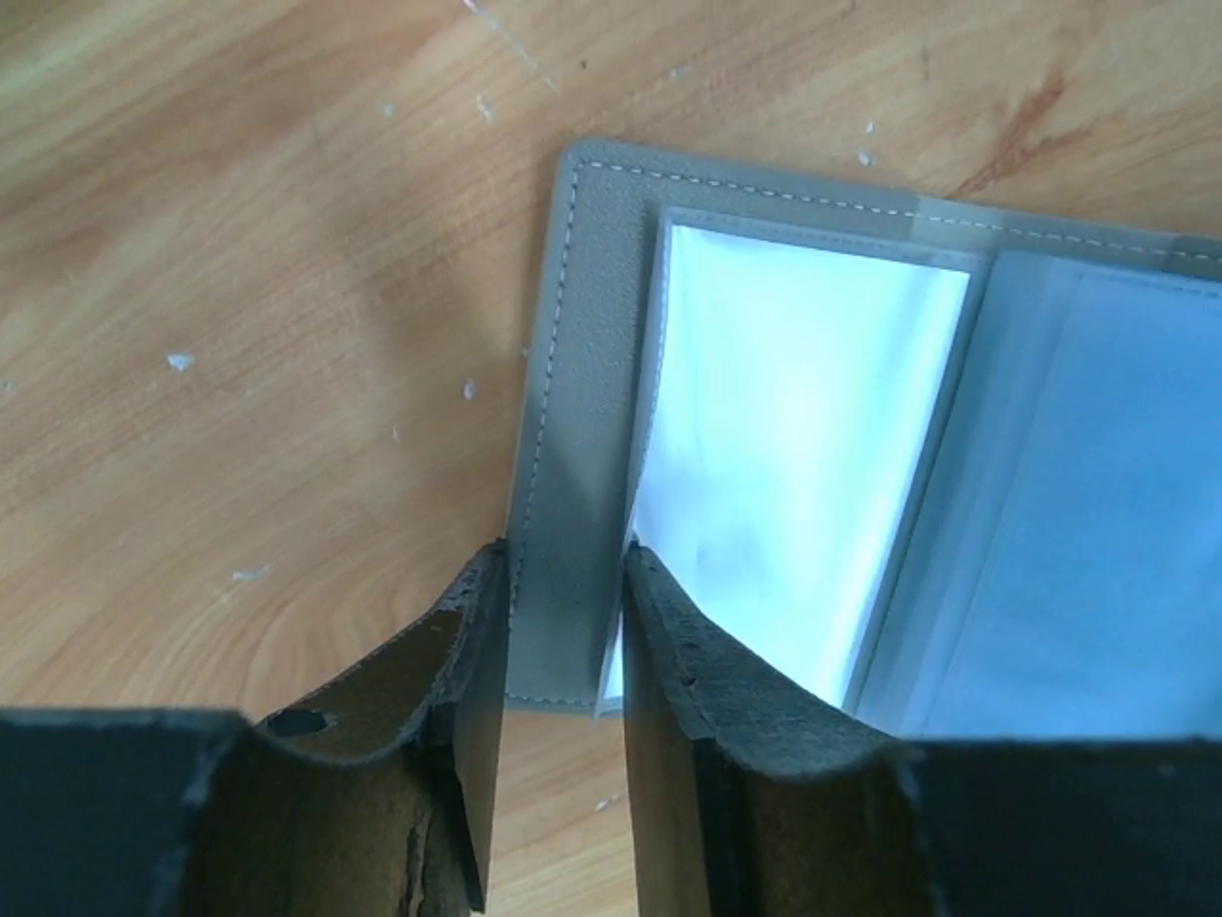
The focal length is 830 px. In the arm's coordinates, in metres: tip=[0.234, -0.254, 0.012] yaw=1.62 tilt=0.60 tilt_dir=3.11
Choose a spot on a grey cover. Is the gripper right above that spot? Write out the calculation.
Grey cover: at (617, 186)
Going straight down, the gripper lands at: (565, 556)
Error right in the picture ~ 0.007 m
Error up in the picture ~ 0.065 m
Picture right, in the arm's axes = (cos(yaw), sin(yaw)) = (cos(1.62), sin(1.62)) = (-0.049, 0.999)
Picture up, in the arm's axes = (-sin(yaw), cos(yaw)) = (-0.999, -0.049)
Move = error right * picture right + error up * picture up = 0.007 * (-0.049, 0.999) + 0.065 * (-0.999, -0.049) = (-0.065, 0.004) m
Target = tip + move = (0.234, -0.254) + (-0.065, 0.004) = (0.169, -0.250) m
Distance to move = sqrt((-0.065)**2 + 0.004**2) = 0.065 m
Lined up (within 0.02 m)? 0.065 >= 0.02, so no
